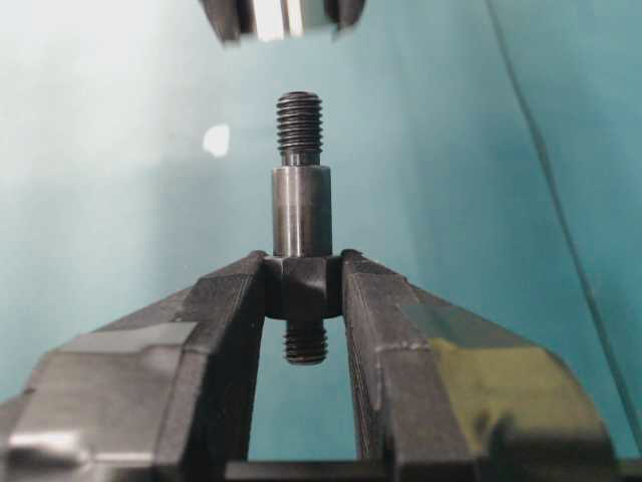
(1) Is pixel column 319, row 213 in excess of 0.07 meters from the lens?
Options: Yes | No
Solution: Yes
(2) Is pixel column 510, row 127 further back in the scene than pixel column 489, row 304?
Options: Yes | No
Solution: Yes
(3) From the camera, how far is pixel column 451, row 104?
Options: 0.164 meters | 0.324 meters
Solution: 0.324 meters
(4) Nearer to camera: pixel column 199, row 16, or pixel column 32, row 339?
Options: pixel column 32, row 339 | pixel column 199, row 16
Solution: pixel column 32, row 339
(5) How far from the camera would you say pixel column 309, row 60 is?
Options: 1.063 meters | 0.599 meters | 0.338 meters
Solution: 0.338 meters
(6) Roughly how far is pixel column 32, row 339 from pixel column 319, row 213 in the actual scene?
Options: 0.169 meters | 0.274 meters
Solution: 0.169 meters
